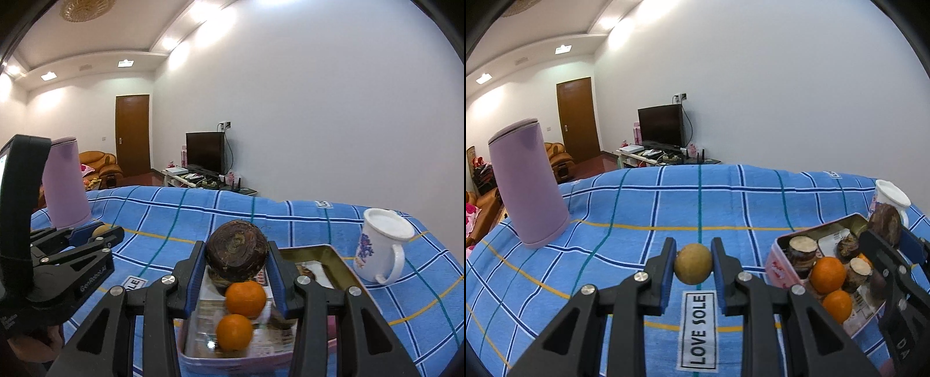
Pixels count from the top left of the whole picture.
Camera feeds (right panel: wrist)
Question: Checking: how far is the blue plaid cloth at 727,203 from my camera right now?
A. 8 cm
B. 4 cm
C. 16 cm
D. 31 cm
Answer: D. 31 cm

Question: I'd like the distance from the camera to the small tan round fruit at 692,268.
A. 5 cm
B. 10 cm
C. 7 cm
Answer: B. 10 cm

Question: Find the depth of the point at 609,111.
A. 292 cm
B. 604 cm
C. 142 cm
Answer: A. 292 cm

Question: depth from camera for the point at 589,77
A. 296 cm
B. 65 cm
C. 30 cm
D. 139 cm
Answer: A. 296 cm

